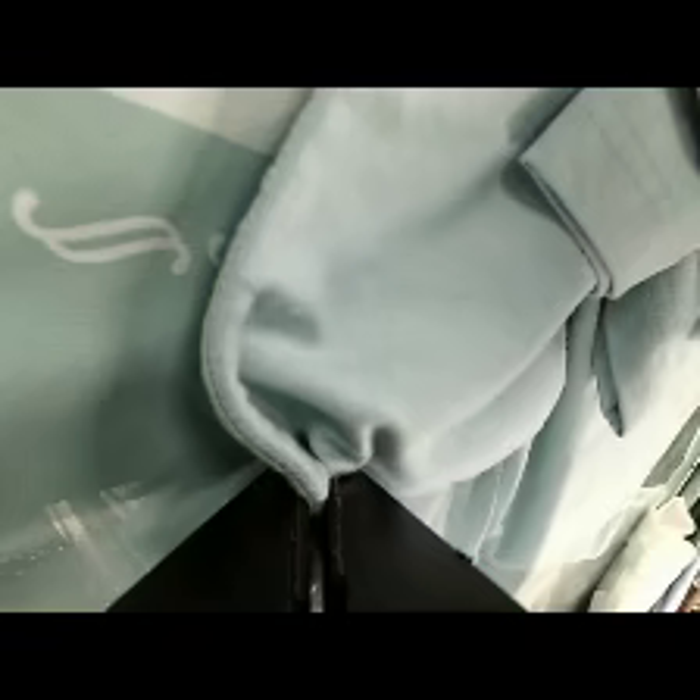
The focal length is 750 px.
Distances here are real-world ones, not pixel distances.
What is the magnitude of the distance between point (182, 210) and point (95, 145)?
18 millimetres

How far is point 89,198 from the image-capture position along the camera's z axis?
10.4 cm

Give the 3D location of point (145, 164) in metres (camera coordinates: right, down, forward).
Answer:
(-0.026, -0.028, 0.107)

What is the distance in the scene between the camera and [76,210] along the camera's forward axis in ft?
0.340

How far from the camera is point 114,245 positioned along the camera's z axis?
0.362ft

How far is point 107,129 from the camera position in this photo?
0.330 feet

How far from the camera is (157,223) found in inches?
4.47

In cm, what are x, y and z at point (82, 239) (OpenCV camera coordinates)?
(-3.5, -1.8, 10.7)

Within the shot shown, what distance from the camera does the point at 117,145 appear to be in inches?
4.03

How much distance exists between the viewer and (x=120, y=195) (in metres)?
0.107

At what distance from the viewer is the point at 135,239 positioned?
0.112 m

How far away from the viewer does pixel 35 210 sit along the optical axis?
100 millimetres

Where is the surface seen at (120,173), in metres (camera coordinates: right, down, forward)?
(-0.029, -0.026, 0.105)
